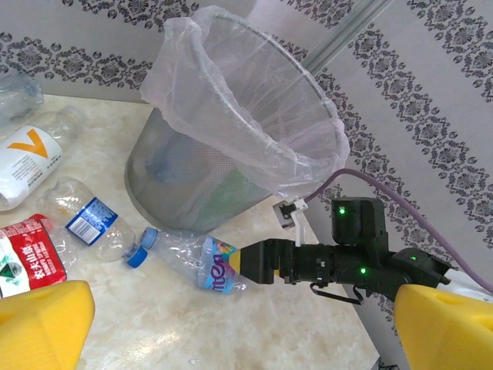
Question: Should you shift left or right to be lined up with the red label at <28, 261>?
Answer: left

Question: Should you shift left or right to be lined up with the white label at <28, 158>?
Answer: left

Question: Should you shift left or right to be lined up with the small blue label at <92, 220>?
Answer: left

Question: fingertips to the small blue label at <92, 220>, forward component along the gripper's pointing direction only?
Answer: 266 millimetres

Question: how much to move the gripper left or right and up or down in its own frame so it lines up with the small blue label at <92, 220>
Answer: left by 199 millimetres, then down by 140 millimetres

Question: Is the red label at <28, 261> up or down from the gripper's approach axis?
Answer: down

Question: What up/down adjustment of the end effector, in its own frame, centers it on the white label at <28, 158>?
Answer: down by 60 millimetres

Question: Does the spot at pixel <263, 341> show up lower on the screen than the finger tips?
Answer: yes

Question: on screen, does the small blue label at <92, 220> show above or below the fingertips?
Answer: above

